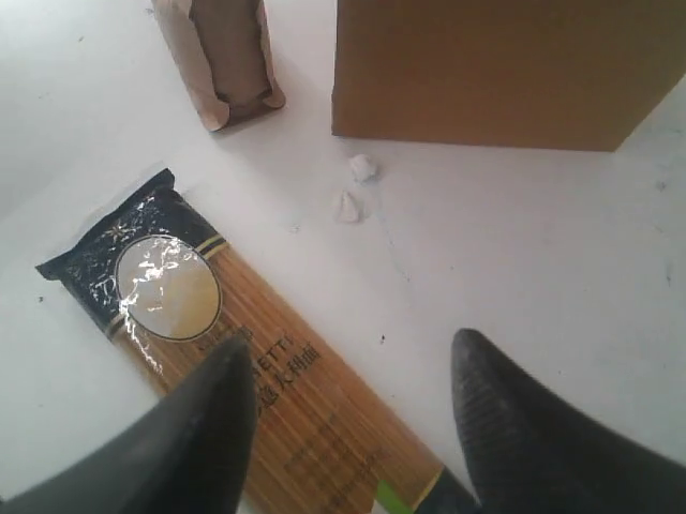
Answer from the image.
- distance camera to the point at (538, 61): 12.2 in.
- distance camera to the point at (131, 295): 12.6 in.
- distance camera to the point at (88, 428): 12.3 in.
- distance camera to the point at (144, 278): 12.8 in.
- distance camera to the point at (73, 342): 13.1 in.
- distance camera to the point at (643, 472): 2.6 in.
